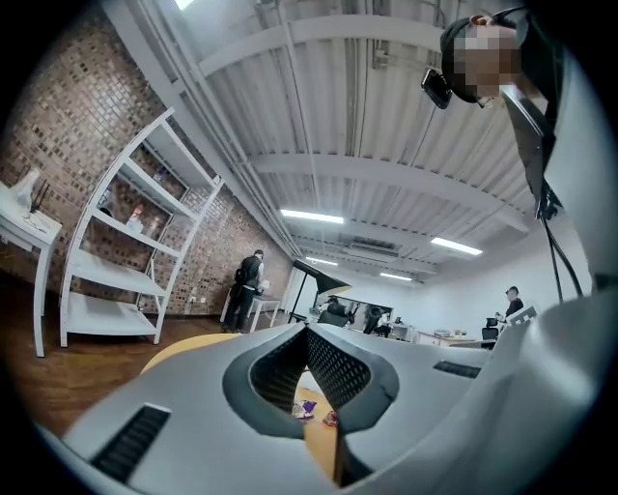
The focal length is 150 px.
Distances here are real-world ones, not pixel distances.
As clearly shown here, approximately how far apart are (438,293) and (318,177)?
4819 mm

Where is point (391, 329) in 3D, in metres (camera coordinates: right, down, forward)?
(2.938, 2.916, 4.311)

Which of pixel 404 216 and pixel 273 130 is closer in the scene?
pixel 273 130

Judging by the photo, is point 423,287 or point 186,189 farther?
point 423,287

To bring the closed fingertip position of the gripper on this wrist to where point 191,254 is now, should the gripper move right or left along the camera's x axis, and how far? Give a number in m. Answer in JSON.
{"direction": "left", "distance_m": 1.738}

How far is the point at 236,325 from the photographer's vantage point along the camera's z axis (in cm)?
226.0

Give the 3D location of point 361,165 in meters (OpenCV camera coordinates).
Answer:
(0.723, -1.080, 1.753)

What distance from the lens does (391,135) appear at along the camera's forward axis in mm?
1352

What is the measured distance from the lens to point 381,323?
4649 mm

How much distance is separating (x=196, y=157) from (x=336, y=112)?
1.913 m

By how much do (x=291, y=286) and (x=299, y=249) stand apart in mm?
1515

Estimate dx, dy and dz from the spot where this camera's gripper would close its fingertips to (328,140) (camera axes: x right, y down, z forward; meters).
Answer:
(0.274, -1.469, 1.591)

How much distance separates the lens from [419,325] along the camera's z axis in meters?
3.820

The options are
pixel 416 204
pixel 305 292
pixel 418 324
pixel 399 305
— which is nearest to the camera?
pixel 416 204

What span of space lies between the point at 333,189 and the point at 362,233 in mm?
1226

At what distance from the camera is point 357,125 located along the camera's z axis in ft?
4.527

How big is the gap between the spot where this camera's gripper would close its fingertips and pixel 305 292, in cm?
597.0

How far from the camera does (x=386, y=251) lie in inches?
143.96

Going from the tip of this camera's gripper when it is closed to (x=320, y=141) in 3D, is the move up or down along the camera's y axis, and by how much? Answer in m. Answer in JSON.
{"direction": "up", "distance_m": 1.486}

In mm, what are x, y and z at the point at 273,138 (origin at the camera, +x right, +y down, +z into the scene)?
(-500, -1583, 1839)

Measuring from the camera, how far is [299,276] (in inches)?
220.02

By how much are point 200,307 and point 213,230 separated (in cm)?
135.3

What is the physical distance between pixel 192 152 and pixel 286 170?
1.375 m

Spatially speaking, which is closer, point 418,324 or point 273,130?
point 273,130

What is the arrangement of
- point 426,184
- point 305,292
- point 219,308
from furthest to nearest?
1. point 305,292
2. point 219,308
3. point 426,184

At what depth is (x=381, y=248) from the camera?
12.169 feet

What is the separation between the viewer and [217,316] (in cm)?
249.7
